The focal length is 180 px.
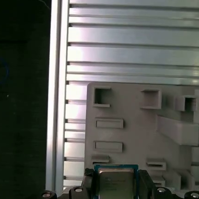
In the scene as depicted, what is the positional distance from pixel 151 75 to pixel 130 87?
0.168 ft

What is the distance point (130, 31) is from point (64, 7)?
147mm

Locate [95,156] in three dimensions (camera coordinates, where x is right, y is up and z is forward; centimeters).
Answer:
(-0.8, -11.4, 36.6)

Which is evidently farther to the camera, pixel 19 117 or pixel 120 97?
pixel 19 117

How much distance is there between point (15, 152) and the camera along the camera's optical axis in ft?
4.058

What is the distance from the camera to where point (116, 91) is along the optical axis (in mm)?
372

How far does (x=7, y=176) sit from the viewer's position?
1.238 metres

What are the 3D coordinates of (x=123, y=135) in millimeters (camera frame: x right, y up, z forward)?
(49, -73, 368)

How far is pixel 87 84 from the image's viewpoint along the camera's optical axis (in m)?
0.382

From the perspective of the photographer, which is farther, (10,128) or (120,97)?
(10,128)

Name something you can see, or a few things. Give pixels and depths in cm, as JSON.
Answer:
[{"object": "table", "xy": [142, 46], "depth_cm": 37.7}, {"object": "tray", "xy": [133, 130], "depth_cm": 36.7}, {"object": "cpu", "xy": [116, 188], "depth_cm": 14.9}]

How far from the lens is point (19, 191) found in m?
1.231

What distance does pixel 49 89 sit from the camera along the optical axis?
38.5cm

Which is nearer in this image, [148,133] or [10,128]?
[148,133]

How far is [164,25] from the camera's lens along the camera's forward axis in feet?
1.231

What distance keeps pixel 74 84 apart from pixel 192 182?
11.62 inches

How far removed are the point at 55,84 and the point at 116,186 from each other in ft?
0.909

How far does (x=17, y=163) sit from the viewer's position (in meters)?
1.235
